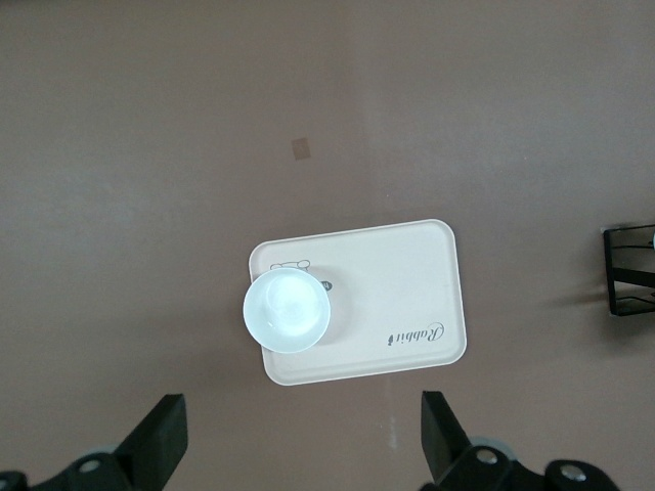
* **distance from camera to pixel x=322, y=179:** 58.6 centimeters
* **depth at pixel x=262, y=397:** 60.9 centimeters
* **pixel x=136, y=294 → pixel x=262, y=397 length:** 24.9 centimeters
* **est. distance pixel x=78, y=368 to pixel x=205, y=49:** 52.1 centimeters
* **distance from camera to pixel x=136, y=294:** 60.0 centimeters
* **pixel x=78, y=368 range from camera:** 60.9 centimeters
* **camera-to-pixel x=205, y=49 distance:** 57.4 centimeters
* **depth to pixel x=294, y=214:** 59.0 centimeters
